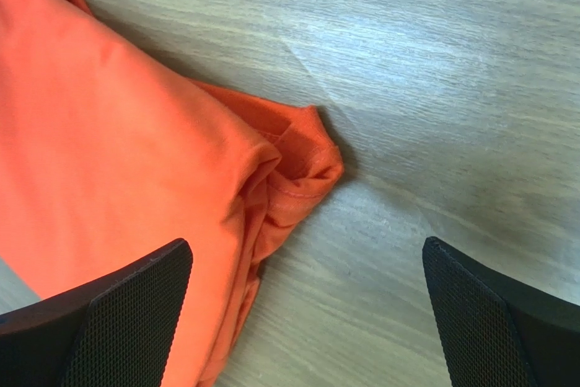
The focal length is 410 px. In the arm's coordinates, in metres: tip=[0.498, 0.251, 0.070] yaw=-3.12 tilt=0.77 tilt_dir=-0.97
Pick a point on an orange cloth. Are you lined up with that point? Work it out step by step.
Orange cloth: pixel (173, 144)
Going straight down, the gripper lands at: (360, 213)
Gap right in the image: about -0.072 m
Gap up in the image: about 0.034 m
Image right, in the arm's axes = (cos(yaw), sin(yaw)) = (cos(-3.12), sin(-3.12)) = (-1.000, -0.022)
Image up, in the arm's axes = (-sin(yaw), cos(yaw)) = (0.022, -1.000)
Move = gap right * image right + gap up * image up = -0.072 * (-1.000, -0.022) + 0.034 * (0.022, -1.000) = (0.073, -0.032) m
Target = tip + move = (0.498, 0.251) + (0.073, -0.032) = (0.571, 0.219) m
Distance to move = sqrt(0.073^2 + (-0.032)^2) = 0.080 m
Lined up (within 0.02 m)? 0.080 >= 0.02, so no
